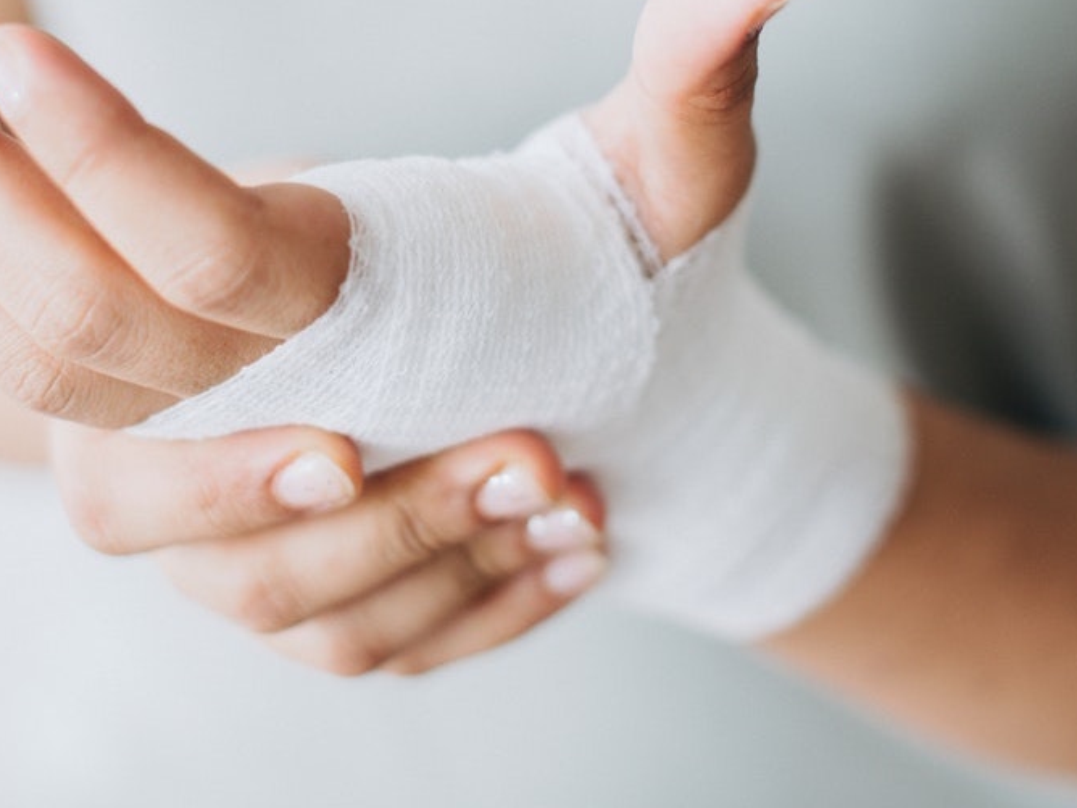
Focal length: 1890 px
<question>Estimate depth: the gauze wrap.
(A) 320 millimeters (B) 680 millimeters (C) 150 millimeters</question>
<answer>(A) 320 millimeters</answer>
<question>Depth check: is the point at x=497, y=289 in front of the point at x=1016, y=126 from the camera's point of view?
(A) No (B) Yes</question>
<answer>(B) Yes</answer>
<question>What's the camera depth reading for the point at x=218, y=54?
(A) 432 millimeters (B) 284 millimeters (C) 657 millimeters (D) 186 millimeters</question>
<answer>(A) 432 millimeters</answer>
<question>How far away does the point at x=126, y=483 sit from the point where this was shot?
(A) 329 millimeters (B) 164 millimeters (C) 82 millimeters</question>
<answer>(A) 329 millimeters</answer>
